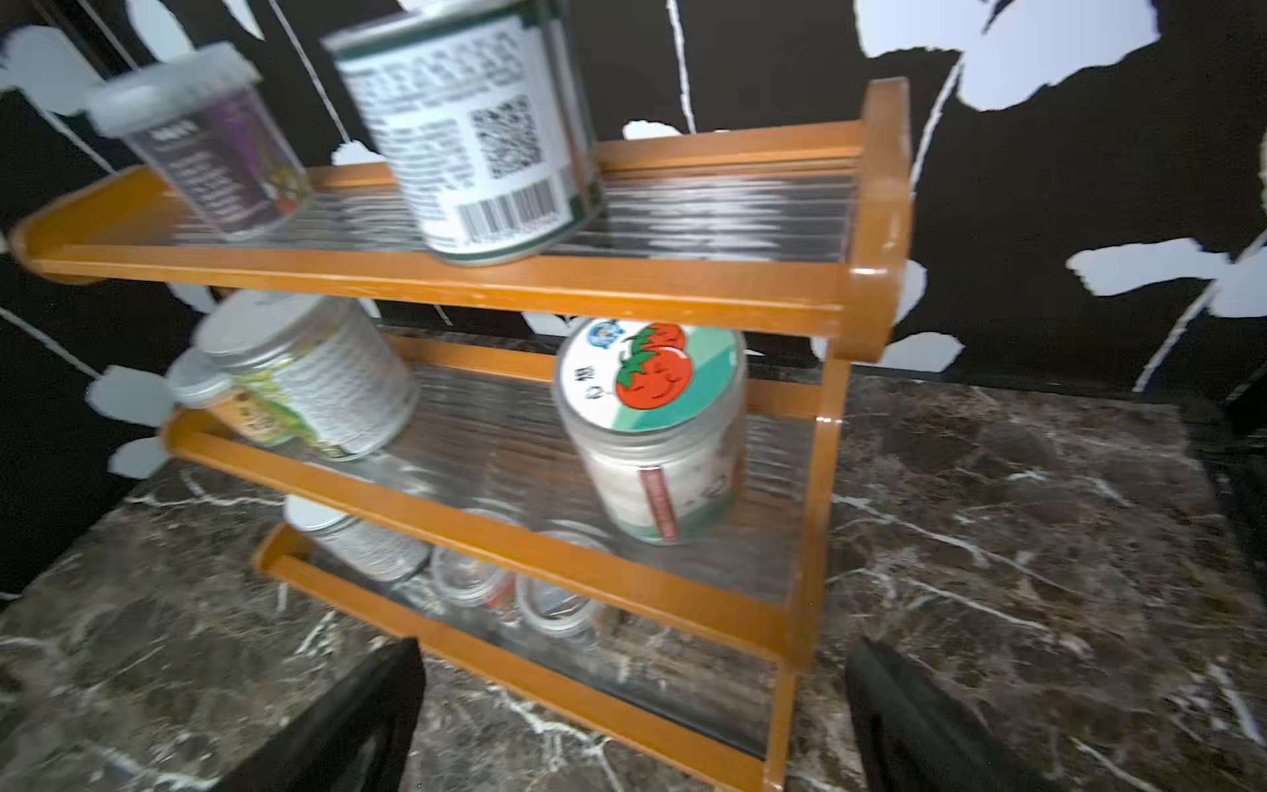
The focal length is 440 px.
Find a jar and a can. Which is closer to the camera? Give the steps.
Jar: pixel (649, 381), depth ≈ 18.0 cm
Can: pixel (459, 75), depth ≈ 12.0 cm
Compare the depths: 12.0 < 18.0
Closer to the camera: can
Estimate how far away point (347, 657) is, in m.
0.388
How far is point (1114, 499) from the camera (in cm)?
34.1
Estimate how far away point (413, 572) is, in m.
0.409
